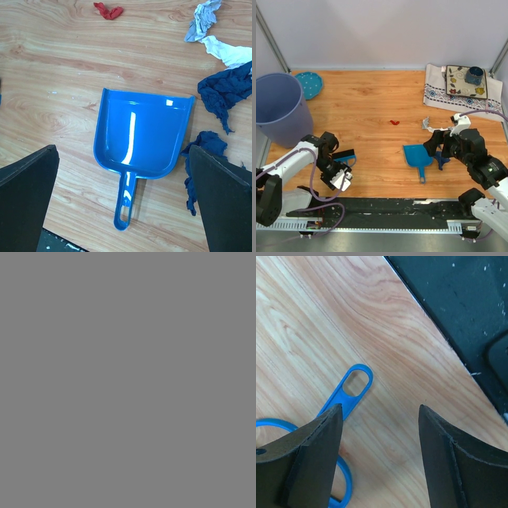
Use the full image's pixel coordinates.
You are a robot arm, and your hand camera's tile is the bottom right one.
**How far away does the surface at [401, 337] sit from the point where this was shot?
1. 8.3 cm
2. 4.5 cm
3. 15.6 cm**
3.

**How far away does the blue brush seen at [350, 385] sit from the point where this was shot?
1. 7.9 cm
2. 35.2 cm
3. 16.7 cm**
3.

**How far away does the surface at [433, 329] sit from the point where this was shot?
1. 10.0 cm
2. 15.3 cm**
2.

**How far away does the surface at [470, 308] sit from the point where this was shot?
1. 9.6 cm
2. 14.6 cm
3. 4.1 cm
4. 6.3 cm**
2.

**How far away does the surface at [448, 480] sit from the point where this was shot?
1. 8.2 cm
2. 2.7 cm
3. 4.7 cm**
1.

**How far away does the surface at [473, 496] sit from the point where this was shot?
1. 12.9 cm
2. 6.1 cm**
2.

